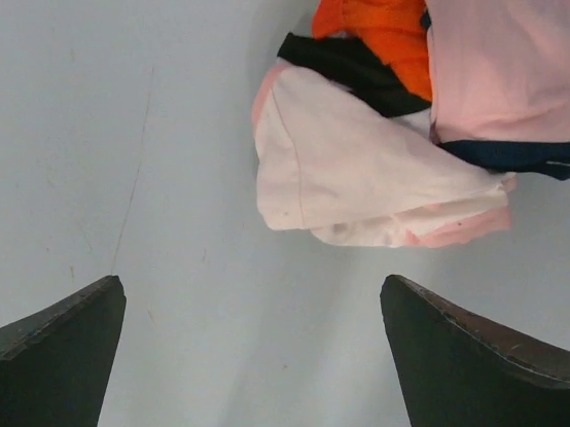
Turning the photo upside down by spinning it 180 degrees, on which side would the pale pink garment near (524, 70) appear, left or right?
A. right
B. left
B. left

To push the pale pink garment near (524, 70) aside, should the gripper travel along the right or left part of the frame?
A. left
B. right
B. right

